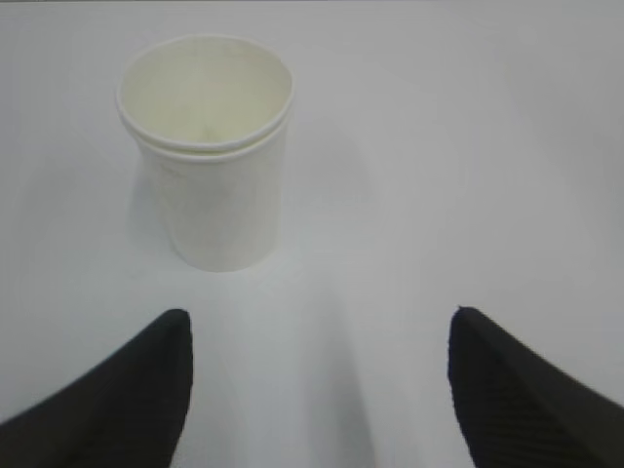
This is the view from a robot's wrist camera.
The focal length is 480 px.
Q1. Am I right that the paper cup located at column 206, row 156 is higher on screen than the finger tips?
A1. yes

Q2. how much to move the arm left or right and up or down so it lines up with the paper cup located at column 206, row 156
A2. left: 4.0 cm, up: 3.3 cm

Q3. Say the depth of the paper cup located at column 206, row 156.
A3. 16.7 cm

